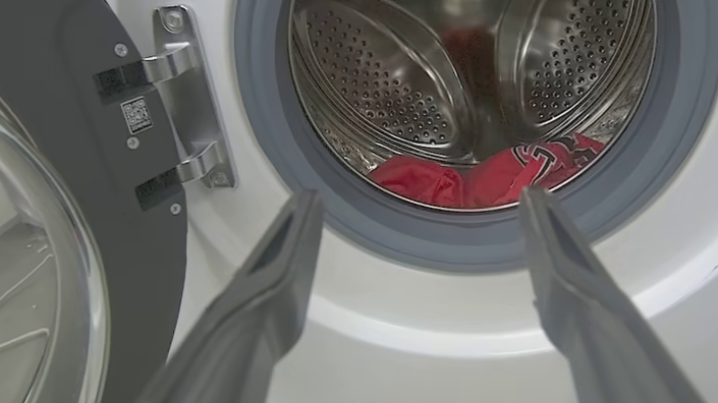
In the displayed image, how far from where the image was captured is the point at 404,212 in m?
0.49

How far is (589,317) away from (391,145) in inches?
29.18

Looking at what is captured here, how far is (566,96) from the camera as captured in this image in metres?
0.73

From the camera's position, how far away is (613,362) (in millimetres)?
64

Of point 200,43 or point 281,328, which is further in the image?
point 200,43

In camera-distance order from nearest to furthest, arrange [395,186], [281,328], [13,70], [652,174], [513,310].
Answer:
[281,328] → [13,70] → [652,174] → [513,310] → [395,186]

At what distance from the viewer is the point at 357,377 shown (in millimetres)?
494

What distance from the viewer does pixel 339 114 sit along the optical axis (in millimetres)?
793

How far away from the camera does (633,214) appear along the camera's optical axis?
377 mm

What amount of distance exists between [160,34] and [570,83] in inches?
22.71

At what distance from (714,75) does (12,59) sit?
1.381ft

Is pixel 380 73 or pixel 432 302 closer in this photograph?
pixel 432 302

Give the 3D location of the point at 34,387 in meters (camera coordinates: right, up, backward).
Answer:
(-0.183, -0.105, -0.314)

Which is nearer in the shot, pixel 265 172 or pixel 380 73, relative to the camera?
pixel 265 172

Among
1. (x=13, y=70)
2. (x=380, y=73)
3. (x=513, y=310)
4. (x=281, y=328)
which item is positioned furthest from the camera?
(x=380, y=73)

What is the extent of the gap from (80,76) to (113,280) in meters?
0.13

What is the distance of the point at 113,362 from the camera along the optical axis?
13.83 inches

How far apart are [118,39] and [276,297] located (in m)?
0.29

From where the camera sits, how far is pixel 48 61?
28.7 cm

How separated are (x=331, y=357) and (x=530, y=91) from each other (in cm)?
48.9

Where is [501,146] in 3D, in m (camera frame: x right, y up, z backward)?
(0.226, 0.088, -0.782)

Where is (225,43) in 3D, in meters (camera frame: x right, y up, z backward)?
(-0.095, 0.114, -0.371)

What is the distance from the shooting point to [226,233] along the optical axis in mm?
449
